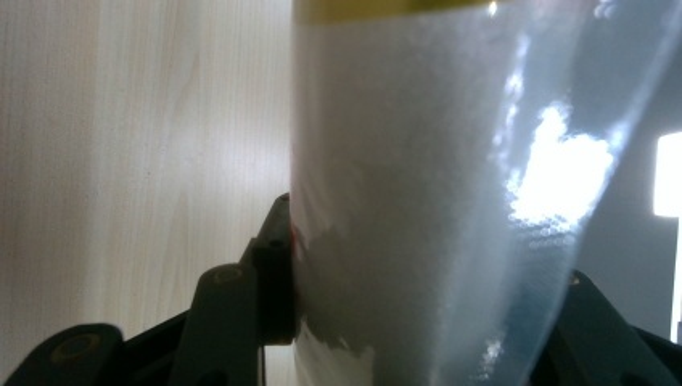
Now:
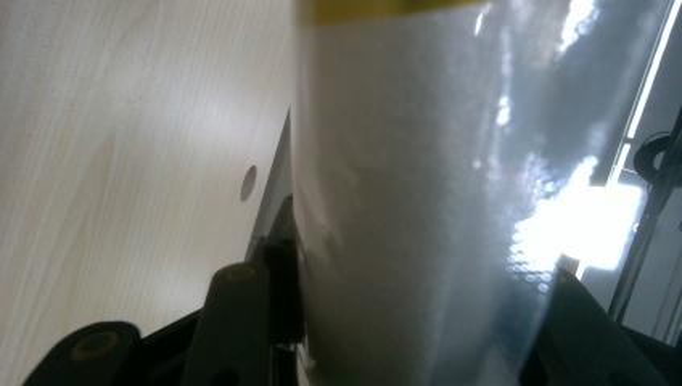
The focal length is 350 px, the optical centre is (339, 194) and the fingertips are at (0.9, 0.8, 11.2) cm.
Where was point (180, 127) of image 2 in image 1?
[238, 173]
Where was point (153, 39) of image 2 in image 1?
[200, 100]
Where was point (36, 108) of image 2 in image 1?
[124, 181]
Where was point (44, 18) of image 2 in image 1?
[117, 105]
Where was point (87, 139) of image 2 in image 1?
[166, 200]
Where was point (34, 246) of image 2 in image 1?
[144, 303]
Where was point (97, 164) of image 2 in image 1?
[177, 221]
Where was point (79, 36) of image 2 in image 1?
[144, 112]
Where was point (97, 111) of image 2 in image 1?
[169, 174]
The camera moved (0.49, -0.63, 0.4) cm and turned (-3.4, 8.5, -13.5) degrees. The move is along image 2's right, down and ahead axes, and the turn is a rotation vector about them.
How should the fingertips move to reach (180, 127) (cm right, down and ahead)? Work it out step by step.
Match in image 1: (238, 173)
Lens distortion: small
With the camera's turn undone = (238, 173) rotated by (3.4, -8.5, 13.5) degrees = (189, 120)
Disparity in x = 189 - 180 = 9 px, too small to triangulate
Estimated depth ≈ 25.6 cm
Right of the camera = (x - centre x) * depth / focal length = (180 - 339) * 25.6 / 350 = -11.6 cm
Down from the camera = (y - centre y) * depth / focal length = (127 - 194) * 25.6 / 350 = -4.9 cm
Offset = (right, down, depth) - fingertips = (-11.6, -4.9, 25.6) - (0.9, 0.8, 11.2) = (-12.5, -5.7, 14.4) cm
Would the fingertips close on that exact spot? no
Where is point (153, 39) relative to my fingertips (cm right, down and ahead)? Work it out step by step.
Match in image 1: (200, 100)
Lens distortion: small, but the shift is too small to rely on once the turn is undone
Estimated depth ≈ 19.9 cm
Right of the camera ≈ -10.7 cm
Down from the camera ≈ -8.9 cm
Offset = (right, down, depth) - fingertips = (-10.7, -8.9, 19.9) - (0.9, 0.8, 11.2) = (-11.6, -9.7, 8.7) cm
Would the fingertips close on that exact spot? no
